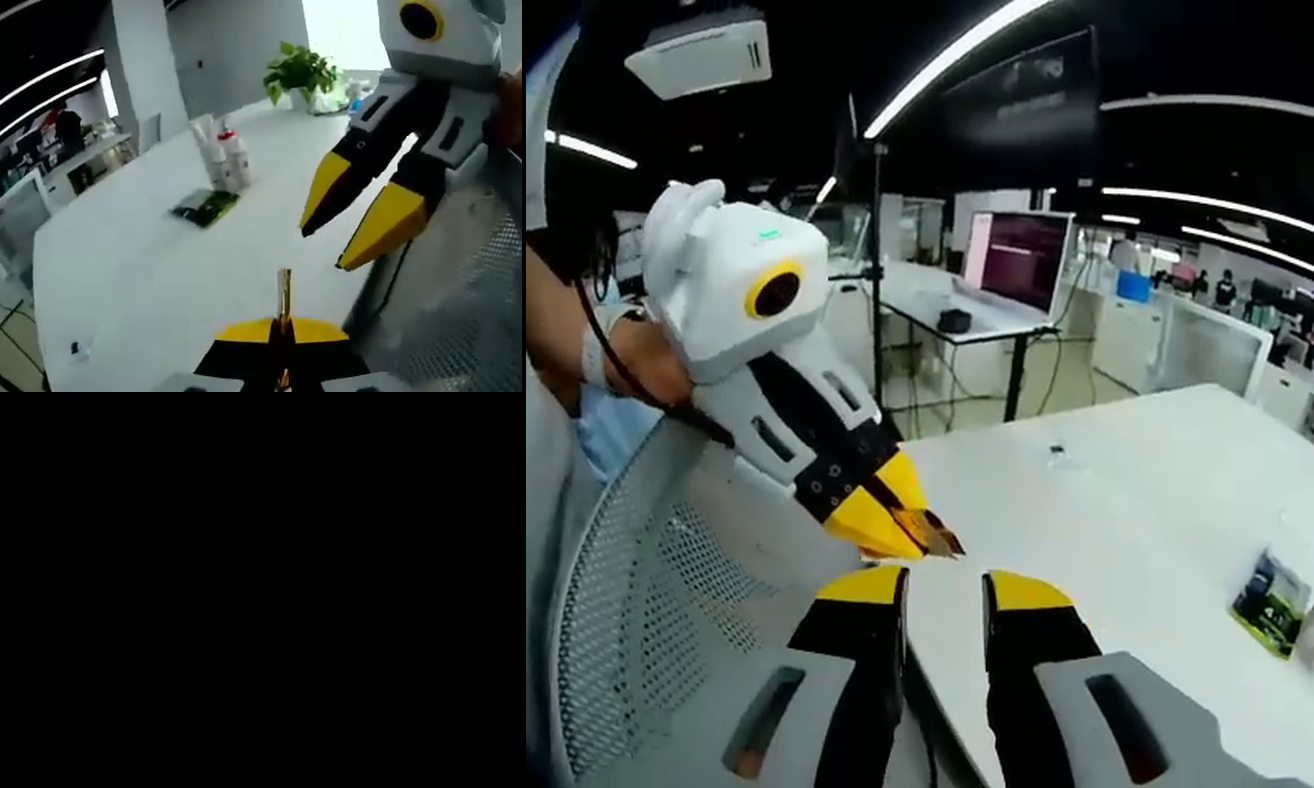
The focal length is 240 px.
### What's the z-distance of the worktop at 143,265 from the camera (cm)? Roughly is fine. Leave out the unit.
40

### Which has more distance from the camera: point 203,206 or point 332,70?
point 332,70

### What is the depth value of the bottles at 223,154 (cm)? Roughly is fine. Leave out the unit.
52

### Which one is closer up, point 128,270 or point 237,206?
point 128,270

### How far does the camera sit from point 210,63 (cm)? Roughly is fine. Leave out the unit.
308

